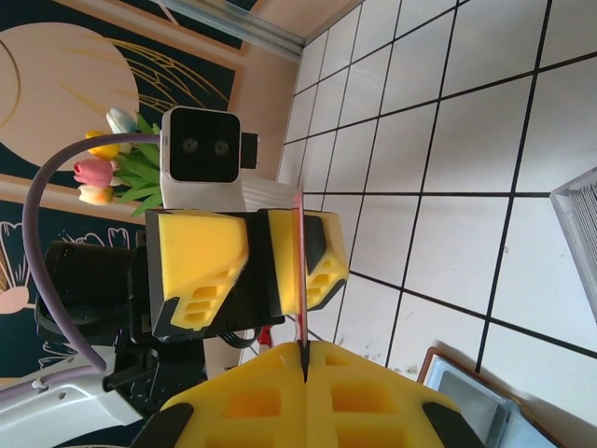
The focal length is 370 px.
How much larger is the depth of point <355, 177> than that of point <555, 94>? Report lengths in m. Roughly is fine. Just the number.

0.22

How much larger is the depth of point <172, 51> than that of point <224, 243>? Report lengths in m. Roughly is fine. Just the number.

0.57

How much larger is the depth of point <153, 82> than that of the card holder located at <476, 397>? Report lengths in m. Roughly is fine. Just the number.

0.42

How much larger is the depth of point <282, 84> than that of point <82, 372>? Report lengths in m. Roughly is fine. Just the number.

0.49

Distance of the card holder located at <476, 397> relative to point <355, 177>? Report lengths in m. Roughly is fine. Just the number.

0.30

